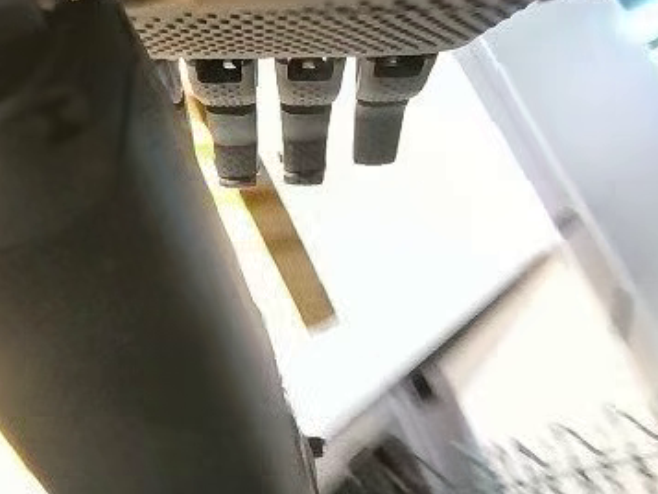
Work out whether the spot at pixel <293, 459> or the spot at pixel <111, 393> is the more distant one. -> My answer is the spot at pixel <293, 459>.
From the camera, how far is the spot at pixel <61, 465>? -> It's about 6.2cm away.
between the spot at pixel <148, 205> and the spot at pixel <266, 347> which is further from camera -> The spot at pixel <266, 347> is further away.
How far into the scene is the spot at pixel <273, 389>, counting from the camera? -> Roughly 7.5cm from the viewpoint.
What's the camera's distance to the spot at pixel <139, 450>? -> Its depth is about 6.4cm.
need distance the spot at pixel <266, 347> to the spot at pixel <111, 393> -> 2.3cm or so.
